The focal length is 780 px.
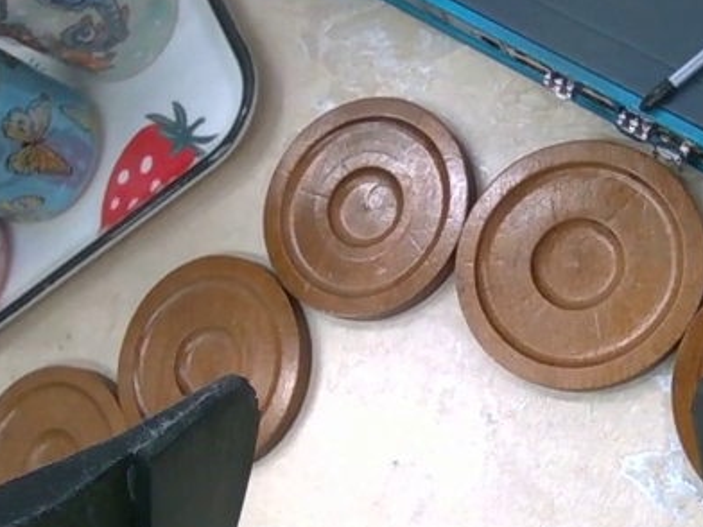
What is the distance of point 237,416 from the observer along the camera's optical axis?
0.14 m

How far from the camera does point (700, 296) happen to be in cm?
29.4

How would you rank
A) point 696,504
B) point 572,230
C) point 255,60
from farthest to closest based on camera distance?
point 255,60 → point 572,230 → point 696,504

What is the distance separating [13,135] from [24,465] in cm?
17.4

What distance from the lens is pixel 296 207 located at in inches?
15.66

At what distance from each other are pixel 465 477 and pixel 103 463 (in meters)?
0.25

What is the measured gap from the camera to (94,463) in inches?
4.08

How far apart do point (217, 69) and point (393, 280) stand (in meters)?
0.17

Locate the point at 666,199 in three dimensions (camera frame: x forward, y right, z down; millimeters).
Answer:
(309, 130, -27)

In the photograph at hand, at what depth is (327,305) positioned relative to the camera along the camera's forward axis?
14.76 inches

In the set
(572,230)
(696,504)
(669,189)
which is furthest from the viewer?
(572,230)

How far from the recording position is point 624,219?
12.52 inches

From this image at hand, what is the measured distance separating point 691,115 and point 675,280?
6.6 centimetres

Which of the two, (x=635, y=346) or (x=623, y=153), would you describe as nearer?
(x=635, y=346)

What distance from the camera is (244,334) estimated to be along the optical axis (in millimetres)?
396

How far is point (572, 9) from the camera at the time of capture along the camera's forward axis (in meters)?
0.32

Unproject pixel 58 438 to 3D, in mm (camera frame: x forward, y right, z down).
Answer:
(438, -153, 94)

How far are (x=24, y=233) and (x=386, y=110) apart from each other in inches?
9.39

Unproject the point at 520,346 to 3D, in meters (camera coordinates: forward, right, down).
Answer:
(0.327, 0.073, 0.036)

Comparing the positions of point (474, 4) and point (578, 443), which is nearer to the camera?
point (578, 443)

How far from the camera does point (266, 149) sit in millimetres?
429

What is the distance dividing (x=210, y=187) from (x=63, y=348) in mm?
124

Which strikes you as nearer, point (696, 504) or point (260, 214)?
point (696, 504)
